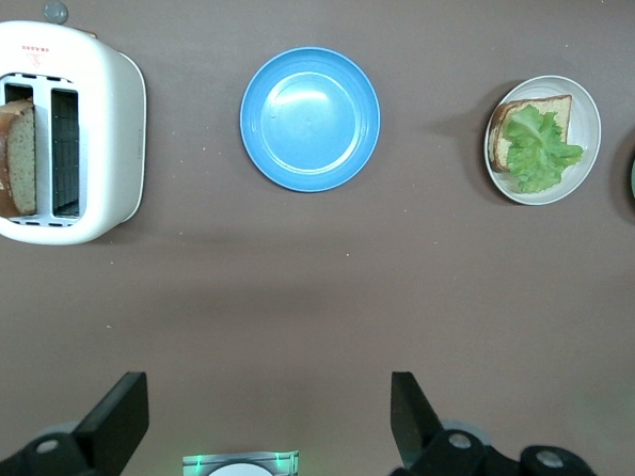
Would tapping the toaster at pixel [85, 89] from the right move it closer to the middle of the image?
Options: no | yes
no
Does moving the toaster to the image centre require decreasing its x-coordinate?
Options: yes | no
no
